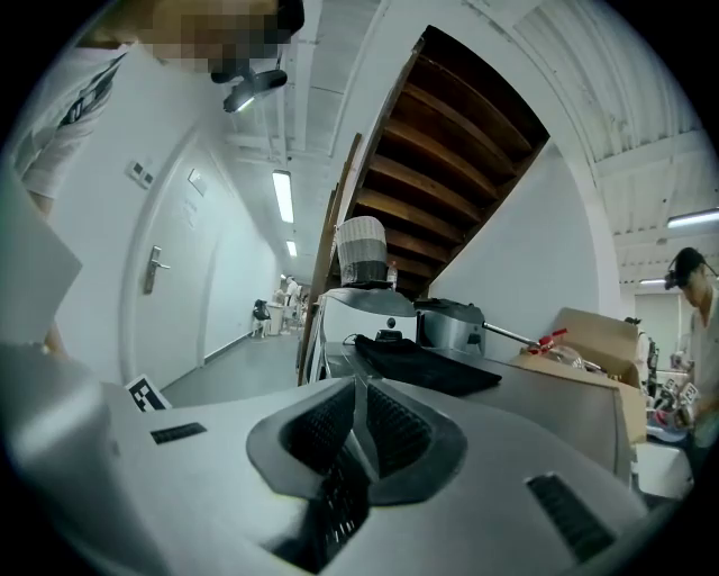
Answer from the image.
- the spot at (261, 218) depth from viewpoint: 2.70 meters
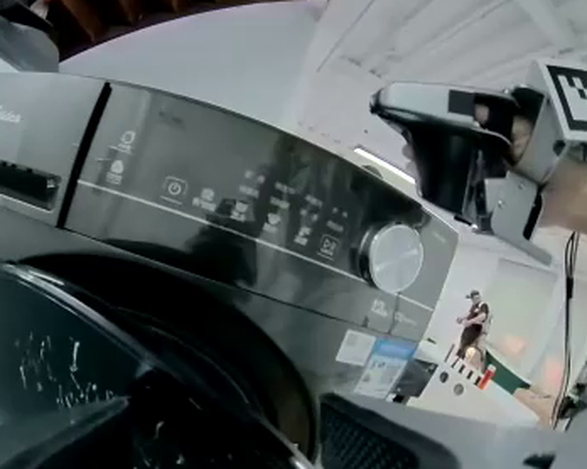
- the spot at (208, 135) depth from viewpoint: 0.19 meters
